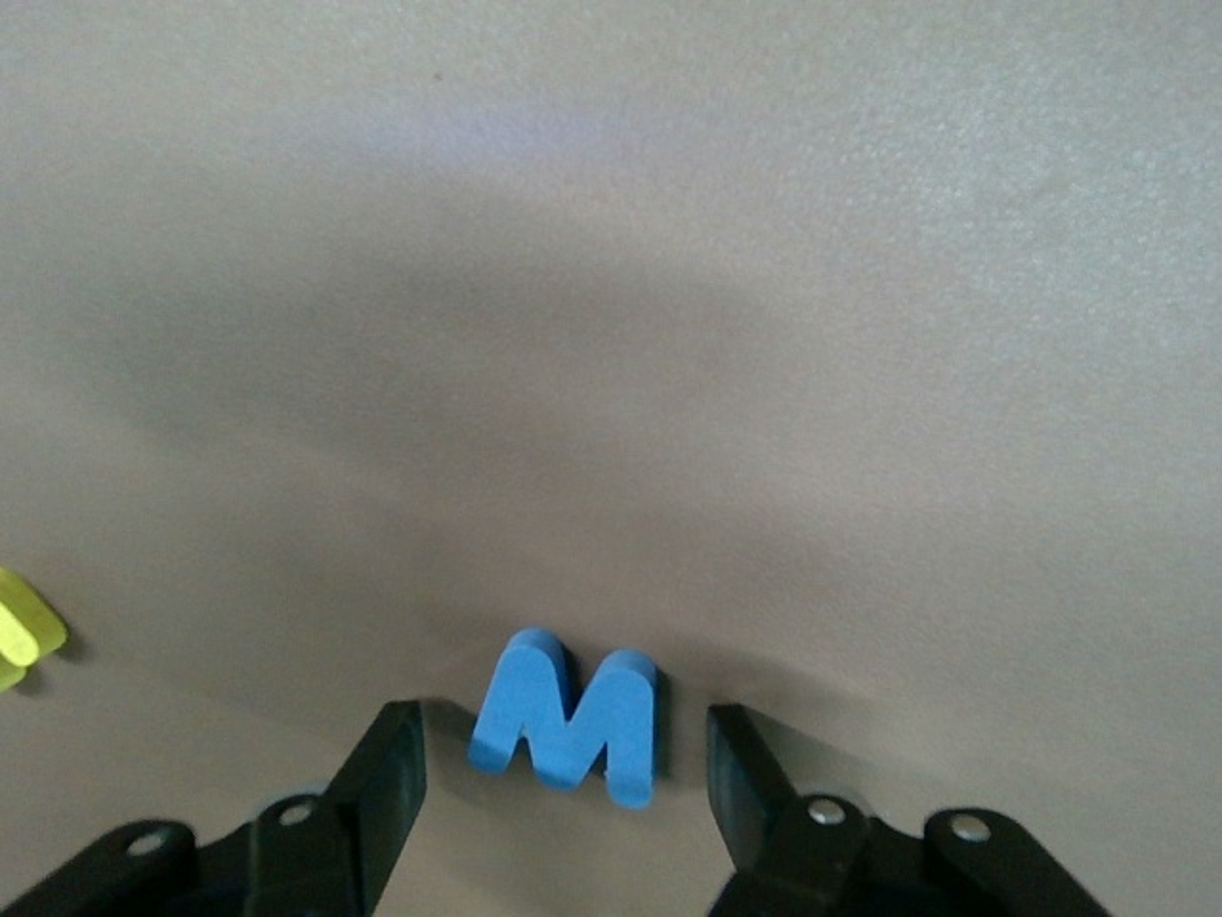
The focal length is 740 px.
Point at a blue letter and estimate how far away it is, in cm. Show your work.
Location: (527, 705)
Edges: (487, 692), (653, 735)
Size in the image = sqrt((653 - 487)^2 + (735 - 692)^2) = 171 px
Physical size ≈ 3.3 cm
Distance from the camera = focal length * physical size / size in the image = 740 * 3.3 / 171 = 14.3 cm
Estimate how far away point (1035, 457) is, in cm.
12.7
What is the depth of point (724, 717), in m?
0.143
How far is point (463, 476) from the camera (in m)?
0.143
